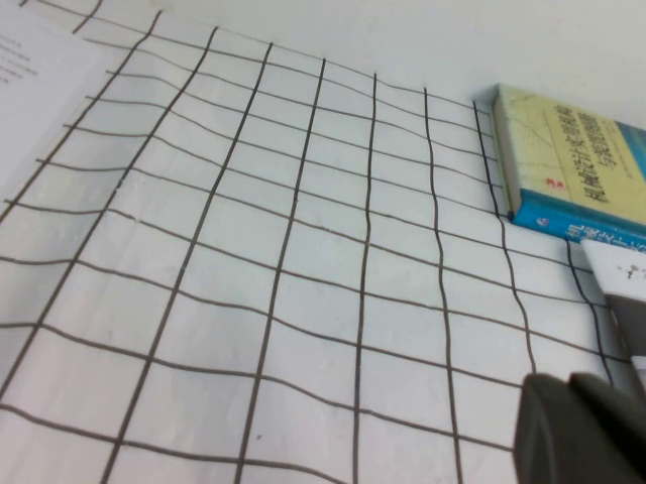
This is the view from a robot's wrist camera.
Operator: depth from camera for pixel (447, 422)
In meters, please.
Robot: About 0.286 m.
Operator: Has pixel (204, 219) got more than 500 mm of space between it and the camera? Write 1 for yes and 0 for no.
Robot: 0
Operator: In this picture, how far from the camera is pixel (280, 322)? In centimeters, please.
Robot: About 30.1 cm.
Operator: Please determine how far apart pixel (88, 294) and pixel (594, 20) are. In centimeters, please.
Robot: About 45.2 cm.
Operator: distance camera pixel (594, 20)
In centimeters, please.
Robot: About 50.6 cm.
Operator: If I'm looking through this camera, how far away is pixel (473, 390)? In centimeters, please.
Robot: About 30.5 cm.
